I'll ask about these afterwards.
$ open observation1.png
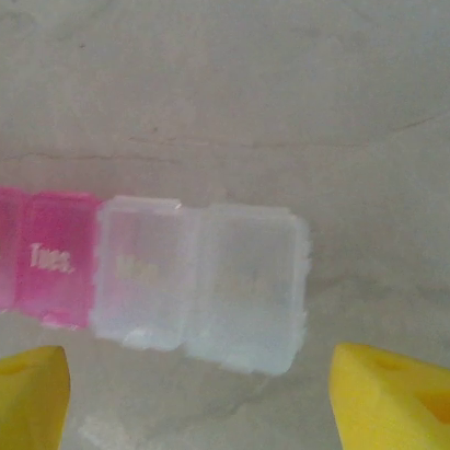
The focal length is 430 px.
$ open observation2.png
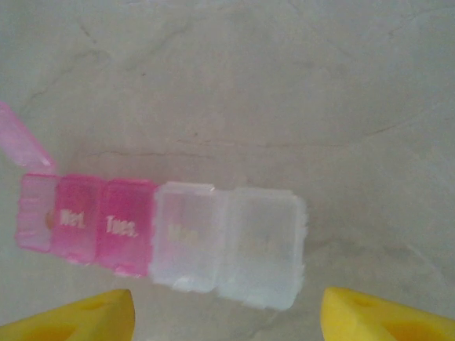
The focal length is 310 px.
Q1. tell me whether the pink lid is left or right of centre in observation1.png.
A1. Left.

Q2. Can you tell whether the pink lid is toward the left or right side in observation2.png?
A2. Left.

